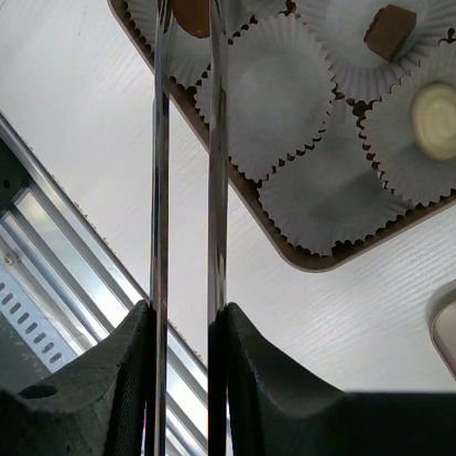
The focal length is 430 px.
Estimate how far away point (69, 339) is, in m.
0.362
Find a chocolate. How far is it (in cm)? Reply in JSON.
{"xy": [391, 26], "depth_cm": 19.7}
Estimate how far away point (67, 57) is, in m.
0.282
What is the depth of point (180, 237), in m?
0.296
